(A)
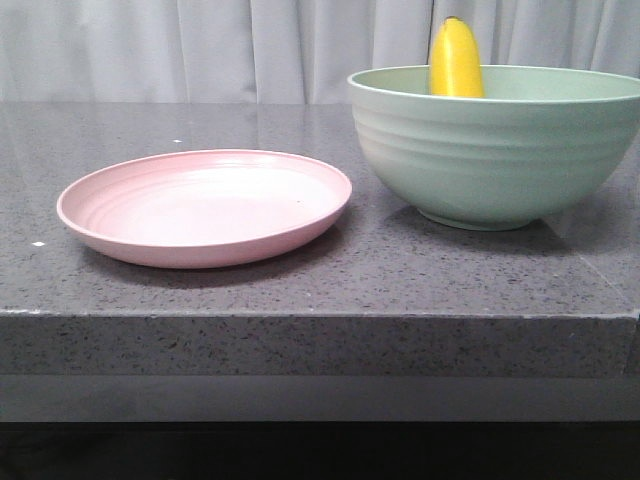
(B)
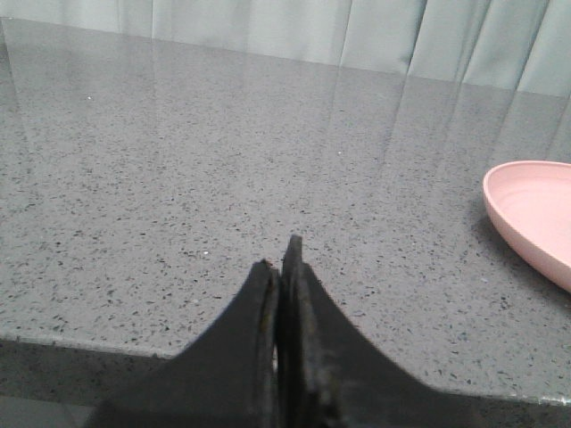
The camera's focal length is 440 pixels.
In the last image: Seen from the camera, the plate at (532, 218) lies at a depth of 309 mm.
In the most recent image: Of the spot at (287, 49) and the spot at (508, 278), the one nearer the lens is the spot at (508, 278).
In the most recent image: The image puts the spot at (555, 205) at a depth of 334 mm.
